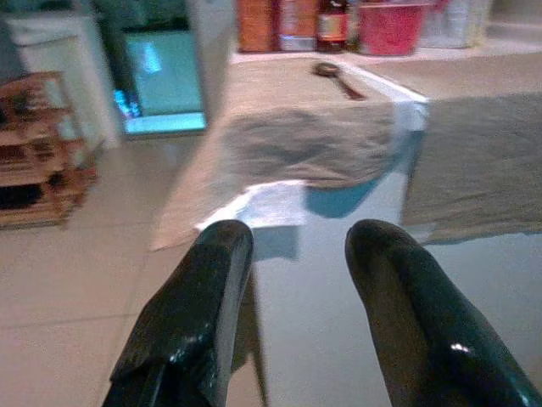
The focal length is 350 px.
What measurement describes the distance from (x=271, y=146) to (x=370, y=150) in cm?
10.7

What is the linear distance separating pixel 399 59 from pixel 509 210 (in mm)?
296

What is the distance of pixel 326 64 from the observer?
50.5cm

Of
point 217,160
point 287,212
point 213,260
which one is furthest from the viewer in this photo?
point 287,212

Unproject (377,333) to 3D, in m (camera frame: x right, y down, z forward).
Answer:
(0.026, 0.032, 0.085)

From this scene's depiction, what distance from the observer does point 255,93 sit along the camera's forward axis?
0.390 metres

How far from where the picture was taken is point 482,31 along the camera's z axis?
0.726 metres

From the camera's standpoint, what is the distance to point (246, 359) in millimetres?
907

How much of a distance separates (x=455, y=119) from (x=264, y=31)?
1.534 feet

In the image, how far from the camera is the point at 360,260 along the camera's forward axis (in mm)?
96

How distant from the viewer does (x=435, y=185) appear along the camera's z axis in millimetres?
422

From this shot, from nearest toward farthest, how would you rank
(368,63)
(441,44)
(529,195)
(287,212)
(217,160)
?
(217,160) < (287,212) < (529,195) < (368,63) < (441,44)

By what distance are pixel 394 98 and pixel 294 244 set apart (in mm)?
215

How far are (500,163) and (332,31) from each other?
1.344ft

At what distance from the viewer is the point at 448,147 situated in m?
0.391

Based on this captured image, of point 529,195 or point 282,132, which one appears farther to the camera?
point 529,195

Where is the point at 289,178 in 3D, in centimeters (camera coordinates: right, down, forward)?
(2.1, -2.9, 38.3)

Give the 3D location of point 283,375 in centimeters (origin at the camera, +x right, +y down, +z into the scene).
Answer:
(2.3, 31.4, 62.6)

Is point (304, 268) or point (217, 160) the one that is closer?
point (217, 160)

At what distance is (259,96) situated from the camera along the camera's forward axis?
38.2 centimetres

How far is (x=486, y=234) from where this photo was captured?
48.1 centimetres

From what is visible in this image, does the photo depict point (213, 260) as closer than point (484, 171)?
Yes

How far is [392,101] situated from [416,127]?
44mm
